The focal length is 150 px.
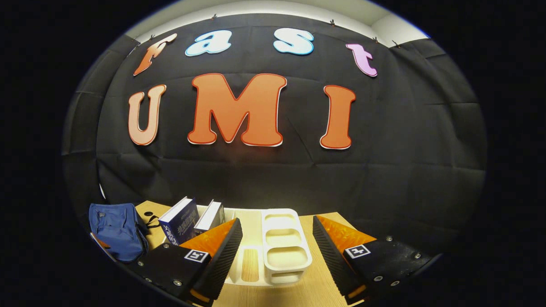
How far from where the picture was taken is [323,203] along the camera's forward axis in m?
0.593

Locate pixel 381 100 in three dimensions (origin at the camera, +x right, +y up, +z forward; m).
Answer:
(0.546, 0.306, 0.529)

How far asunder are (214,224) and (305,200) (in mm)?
432

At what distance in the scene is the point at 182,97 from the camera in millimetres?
455

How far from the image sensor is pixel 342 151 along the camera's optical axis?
547mm

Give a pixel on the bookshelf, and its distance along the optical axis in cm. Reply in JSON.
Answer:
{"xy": [284, 255], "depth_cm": 22.3}

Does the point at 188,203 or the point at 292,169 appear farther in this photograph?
the point at 292,169

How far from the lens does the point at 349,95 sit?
19.94 inches

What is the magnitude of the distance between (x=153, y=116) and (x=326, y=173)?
79.7 centimetres

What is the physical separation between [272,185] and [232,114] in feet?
1.127

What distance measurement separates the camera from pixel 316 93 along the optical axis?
49.7 cm

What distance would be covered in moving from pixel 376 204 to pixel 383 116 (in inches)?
21.58

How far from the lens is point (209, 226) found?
8.57 inches

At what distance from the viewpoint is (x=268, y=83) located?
47.1 centimetres

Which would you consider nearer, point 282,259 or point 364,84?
point 282,259

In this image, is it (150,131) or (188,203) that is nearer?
(188,203)

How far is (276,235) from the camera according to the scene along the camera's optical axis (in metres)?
0.293

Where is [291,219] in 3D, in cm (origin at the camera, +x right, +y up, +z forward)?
(4.9, -19.9, 34.1)
